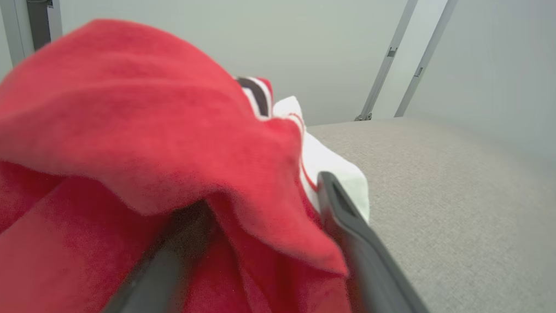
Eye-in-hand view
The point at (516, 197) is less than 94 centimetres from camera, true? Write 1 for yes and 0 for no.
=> 1
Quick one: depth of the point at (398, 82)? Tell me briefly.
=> Maybe 121.8 centimetres.
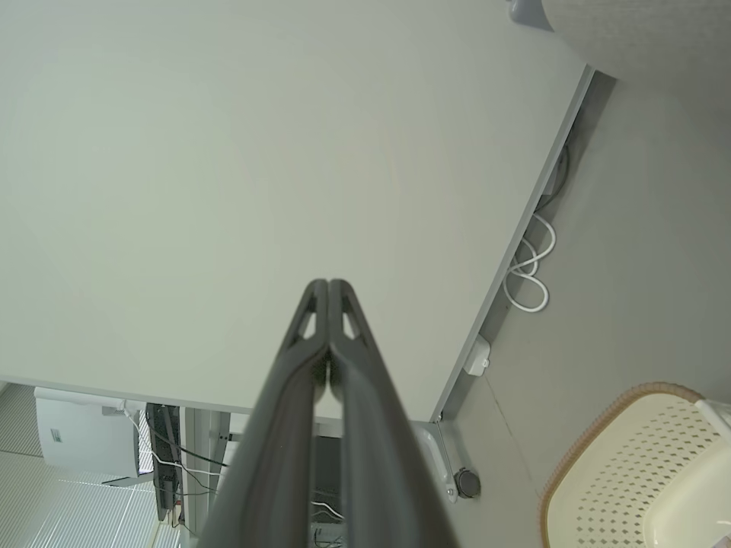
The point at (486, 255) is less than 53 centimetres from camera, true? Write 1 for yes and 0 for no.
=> 0
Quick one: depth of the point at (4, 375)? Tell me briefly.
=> Maybe 80.6 centimetres.
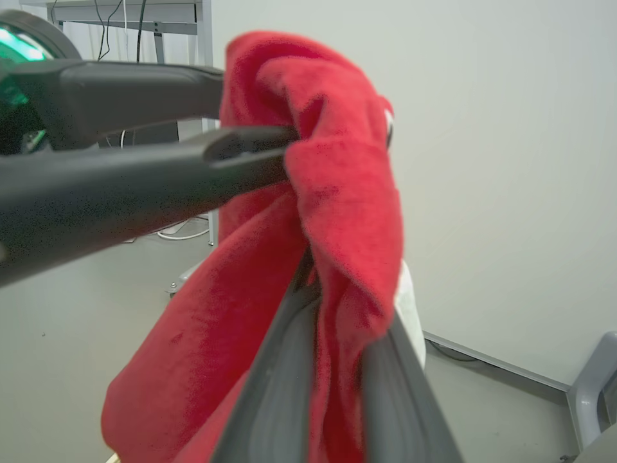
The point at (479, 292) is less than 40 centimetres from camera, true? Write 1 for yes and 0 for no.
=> 0
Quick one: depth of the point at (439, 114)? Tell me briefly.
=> Maybe 54.3 centimetres.
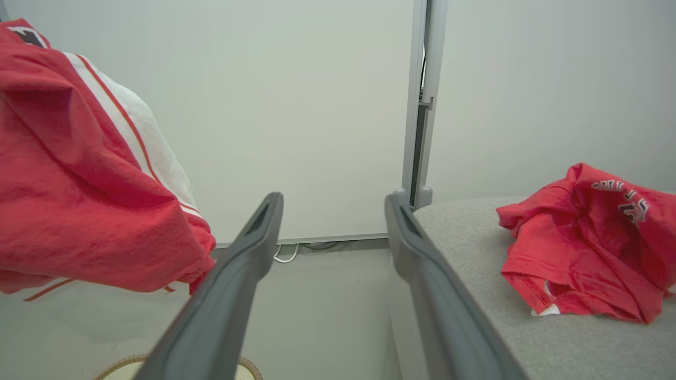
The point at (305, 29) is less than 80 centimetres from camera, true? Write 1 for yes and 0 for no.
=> 1
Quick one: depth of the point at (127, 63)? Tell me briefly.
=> Maybe 60.2 centimetres.
